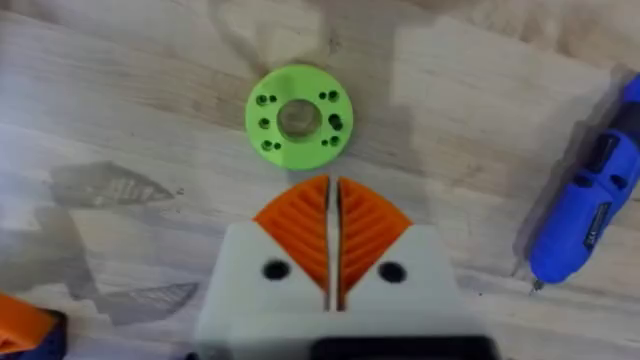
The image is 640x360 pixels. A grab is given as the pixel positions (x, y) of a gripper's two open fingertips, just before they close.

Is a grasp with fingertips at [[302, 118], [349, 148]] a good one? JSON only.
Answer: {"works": true}

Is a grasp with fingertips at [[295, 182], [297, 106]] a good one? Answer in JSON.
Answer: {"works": true}

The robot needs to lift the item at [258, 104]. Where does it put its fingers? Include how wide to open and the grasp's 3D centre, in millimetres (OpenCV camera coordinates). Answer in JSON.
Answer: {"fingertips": [[300, 116], [362, 119]], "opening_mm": 54, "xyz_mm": [6, -49, 314]}

